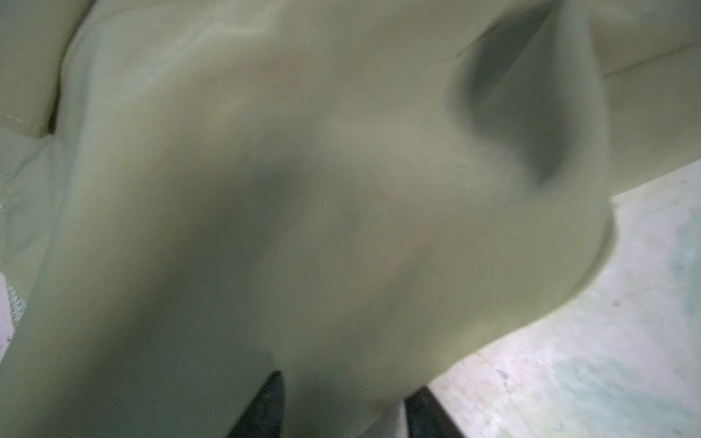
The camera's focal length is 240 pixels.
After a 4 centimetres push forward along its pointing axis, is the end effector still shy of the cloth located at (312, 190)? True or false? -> True
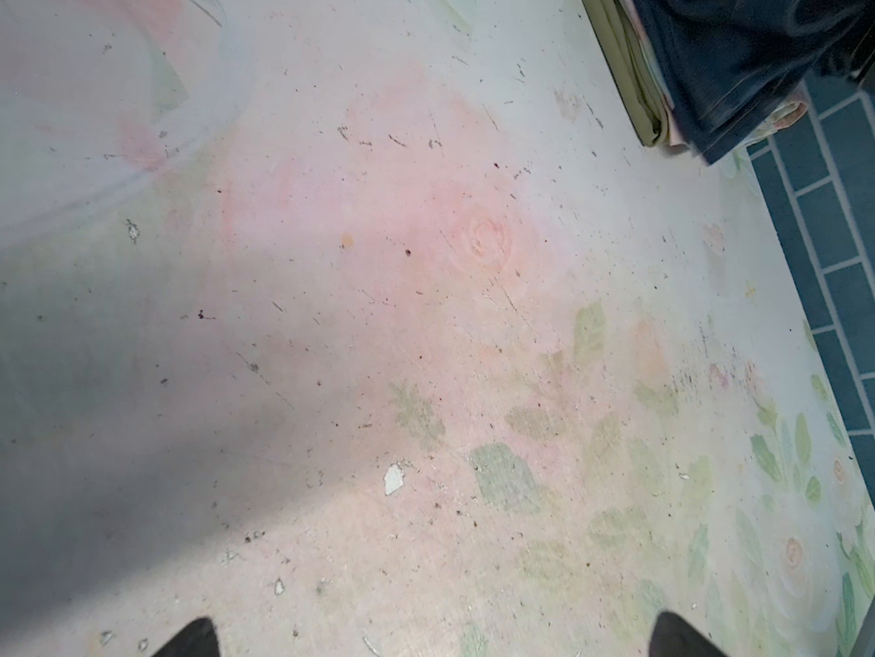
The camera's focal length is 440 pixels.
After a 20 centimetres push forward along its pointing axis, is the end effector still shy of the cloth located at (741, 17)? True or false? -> True
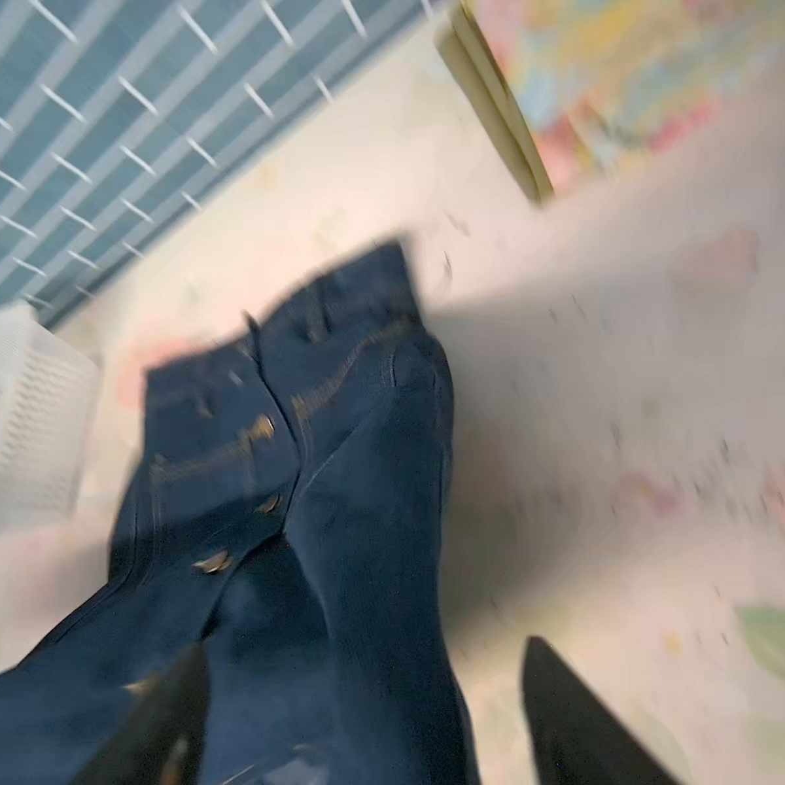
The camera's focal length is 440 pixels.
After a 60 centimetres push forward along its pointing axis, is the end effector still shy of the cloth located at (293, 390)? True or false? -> False
